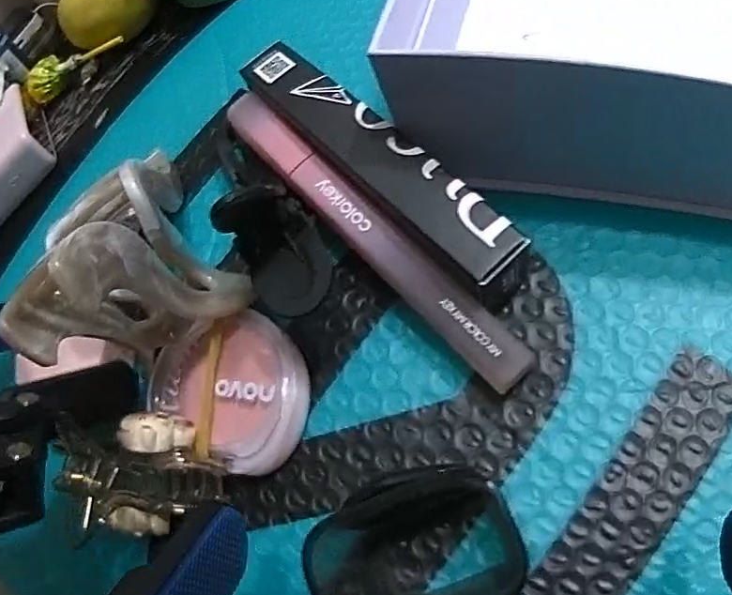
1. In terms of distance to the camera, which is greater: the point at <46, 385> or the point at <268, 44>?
the point at <268, 44>
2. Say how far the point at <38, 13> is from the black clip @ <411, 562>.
~381mm
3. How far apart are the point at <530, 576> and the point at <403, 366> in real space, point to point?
~69mm
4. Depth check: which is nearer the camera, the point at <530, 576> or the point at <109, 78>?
the point at <530, 576>
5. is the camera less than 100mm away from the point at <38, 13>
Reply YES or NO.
NO
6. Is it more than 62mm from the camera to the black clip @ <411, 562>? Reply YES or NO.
YES
